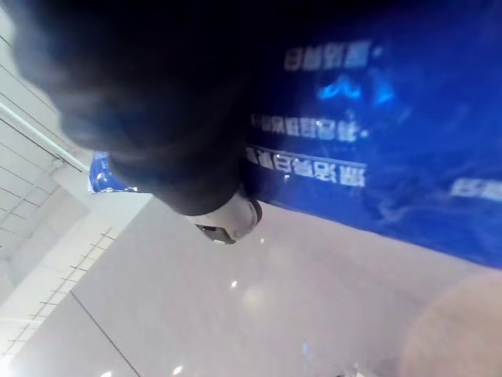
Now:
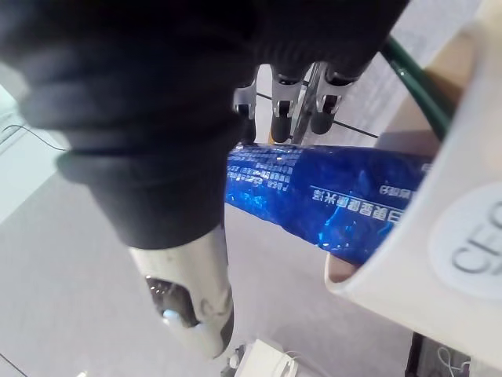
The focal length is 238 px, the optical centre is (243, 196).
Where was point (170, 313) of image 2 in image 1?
moved
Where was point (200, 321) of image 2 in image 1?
moved
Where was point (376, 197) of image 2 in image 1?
moved
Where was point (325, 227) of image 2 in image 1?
moved
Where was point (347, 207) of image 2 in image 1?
moved
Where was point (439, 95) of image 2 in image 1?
out of view
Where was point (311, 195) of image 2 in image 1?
moved
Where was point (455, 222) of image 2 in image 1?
out of view
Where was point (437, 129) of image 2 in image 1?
out of view
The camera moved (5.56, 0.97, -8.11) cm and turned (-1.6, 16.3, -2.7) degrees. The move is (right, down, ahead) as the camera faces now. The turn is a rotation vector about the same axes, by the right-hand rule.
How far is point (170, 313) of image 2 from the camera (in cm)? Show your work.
In image 1: it moved, so can't triangulate
Depth by eye ≈ 6.9 cm
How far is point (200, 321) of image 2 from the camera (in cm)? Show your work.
In image 1: it moved, so can't triangulate
Depth by eye ≈ 7.1 cm
